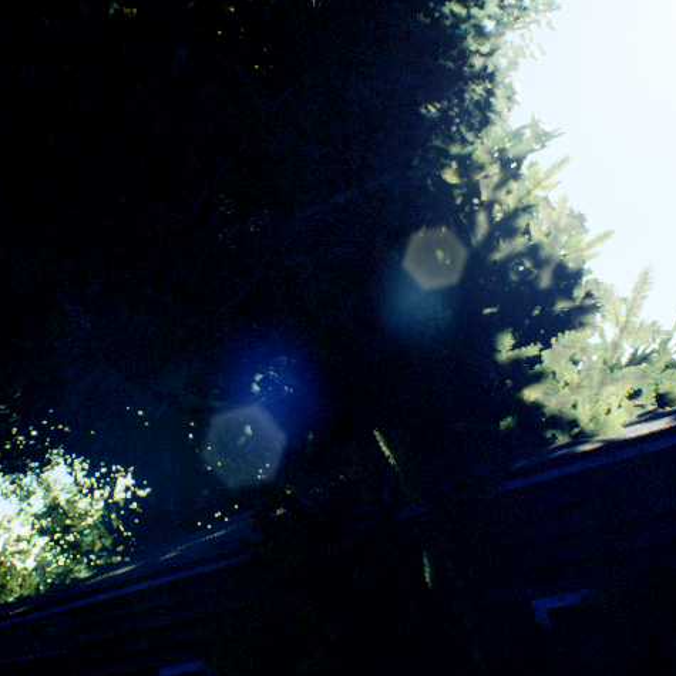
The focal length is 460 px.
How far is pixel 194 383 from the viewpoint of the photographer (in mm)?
8830

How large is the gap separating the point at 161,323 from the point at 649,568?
16.2ft

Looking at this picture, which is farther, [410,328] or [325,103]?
[325,103]

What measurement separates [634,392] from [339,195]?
141 inches

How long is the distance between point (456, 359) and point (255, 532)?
3.31 m

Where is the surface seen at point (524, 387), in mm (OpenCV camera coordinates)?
(1736, 462, 4182)

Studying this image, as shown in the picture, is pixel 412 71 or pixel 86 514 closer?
pixel 412 71

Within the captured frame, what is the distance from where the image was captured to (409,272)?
6.28 m

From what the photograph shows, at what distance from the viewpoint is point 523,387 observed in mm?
4187

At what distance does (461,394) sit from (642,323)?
2380mm

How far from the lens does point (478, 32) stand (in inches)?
219

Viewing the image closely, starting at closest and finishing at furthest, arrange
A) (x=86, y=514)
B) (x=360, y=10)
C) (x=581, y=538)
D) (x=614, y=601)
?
(x=614, y=601) < (x=581, y=538) < (x=360, y=10) < (x=86, y=514)

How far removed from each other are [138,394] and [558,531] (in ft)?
24.0

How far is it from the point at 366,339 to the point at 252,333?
12.3ft

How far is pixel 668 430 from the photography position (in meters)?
3.28

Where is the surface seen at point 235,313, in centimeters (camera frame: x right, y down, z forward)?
(-169, -40, 758)

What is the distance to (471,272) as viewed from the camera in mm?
5439

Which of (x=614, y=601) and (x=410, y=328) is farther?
(x=410, y=328)

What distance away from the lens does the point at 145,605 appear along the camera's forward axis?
22.2 feet

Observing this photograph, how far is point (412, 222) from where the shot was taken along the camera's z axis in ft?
23.7

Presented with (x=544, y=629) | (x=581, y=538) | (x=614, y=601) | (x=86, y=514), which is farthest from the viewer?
(x=86, y=514)

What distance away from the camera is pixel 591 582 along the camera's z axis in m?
4.18

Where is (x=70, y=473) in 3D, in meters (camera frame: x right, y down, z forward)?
(-10.90, 5.51, 18.94)
